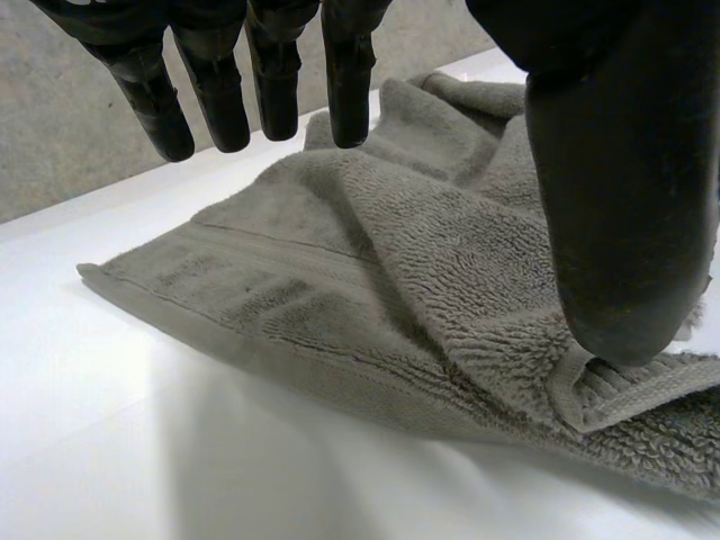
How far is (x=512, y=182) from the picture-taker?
250 millimetres

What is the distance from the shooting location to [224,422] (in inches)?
7.61

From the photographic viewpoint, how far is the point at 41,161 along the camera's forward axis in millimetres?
603

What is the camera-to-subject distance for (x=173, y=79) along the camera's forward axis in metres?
0.645

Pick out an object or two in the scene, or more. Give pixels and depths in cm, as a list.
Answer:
- towel [428,271]: 17.9 cm

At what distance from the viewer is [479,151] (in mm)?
357

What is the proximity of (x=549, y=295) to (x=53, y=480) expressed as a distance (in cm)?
21.4

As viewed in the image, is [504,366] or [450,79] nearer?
[504,366]

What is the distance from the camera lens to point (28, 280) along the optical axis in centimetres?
38.0

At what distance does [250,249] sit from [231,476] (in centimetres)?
18.0

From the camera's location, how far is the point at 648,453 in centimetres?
11.8

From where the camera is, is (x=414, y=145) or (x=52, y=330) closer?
(x=52, y=330)

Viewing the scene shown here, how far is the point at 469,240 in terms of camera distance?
182 mm

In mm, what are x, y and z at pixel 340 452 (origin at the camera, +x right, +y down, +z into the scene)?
(-8, 69, 169)

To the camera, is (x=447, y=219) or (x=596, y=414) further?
(x=447, y=219)

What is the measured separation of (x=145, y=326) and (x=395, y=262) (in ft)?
0.556

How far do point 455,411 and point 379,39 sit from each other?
78.1 cm

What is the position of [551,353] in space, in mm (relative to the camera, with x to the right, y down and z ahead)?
(52, 22, 121)
